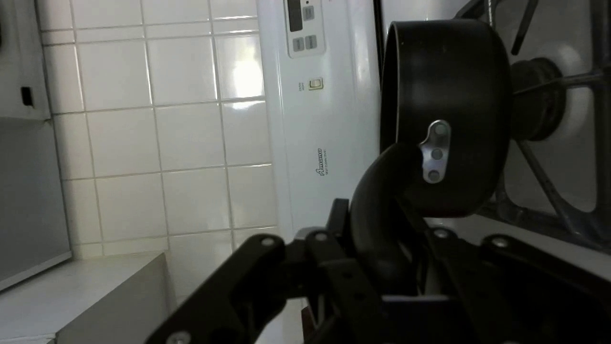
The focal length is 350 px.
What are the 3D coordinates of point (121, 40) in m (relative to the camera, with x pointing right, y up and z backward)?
(-0.321, 0.229, -0.600)

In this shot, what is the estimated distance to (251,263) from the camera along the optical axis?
0.108 m

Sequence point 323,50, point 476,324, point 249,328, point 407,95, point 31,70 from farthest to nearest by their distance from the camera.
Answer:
point 31,70 > point 323,50 > point 407,95 > point 249,328 > point 476,324

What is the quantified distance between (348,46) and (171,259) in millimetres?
468

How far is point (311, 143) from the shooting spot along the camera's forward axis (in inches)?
20.05

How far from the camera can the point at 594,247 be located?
0.264 meters

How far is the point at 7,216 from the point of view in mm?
509

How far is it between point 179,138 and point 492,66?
0.532 meters

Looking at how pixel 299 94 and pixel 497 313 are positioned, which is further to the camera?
pixel 299 94

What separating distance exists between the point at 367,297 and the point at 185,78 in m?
0.604

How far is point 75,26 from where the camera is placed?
594 millimetres

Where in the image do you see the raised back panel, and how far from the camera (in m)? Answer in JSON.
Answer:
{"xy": [325, 119], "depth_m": 0.503}

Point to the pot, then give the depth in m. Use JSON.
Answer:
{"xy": [456, 95], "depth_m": 0.197}

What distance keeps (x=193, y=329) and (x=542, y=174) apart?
33.5 cm

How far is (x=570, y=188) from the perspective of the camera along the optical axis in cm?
28.6

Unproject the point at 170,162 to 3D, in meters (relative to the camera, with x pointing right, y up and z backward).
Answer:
(-0.244, 0.021, -0.618)

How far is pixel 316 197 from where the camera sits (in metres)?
0.512

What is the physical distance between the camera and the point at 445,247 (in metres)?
0.115

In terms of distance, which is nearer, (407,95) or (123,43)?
(407,95)
